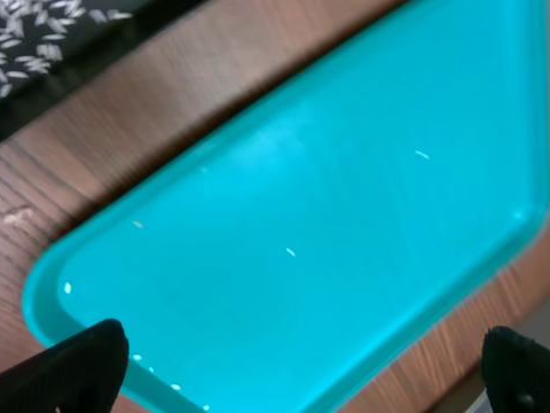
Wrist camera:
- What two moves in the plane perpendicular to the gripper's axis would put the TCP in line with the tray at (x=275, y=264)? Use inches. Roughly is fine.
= left 1, down 3
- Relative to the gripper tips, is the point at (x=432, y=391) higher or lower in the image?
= lower
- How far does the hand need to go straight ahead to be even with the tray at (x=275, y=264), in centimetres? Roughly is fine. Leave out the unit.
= 16
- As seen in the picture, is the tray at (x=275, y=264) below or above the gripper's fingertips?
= above
